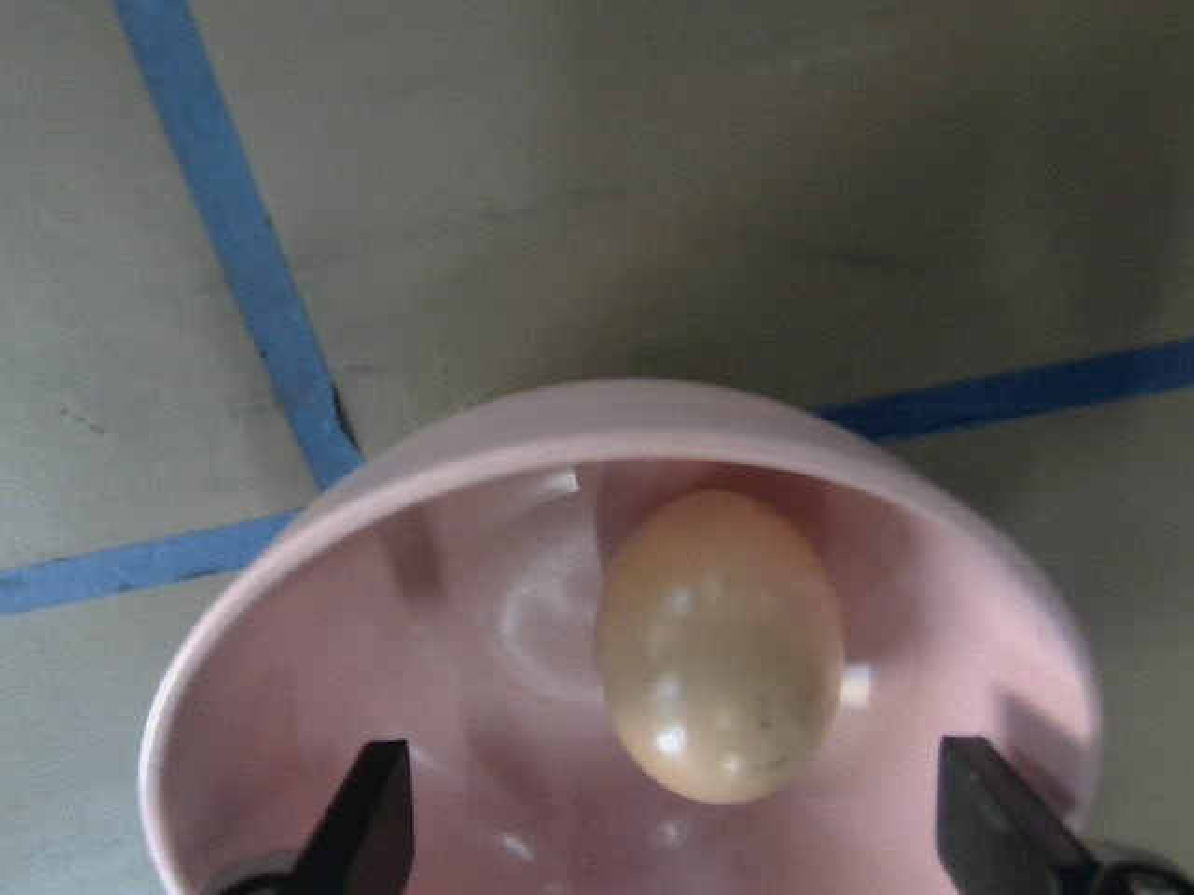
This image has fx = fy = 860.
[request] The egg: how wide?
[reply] about 4.1 centimeters
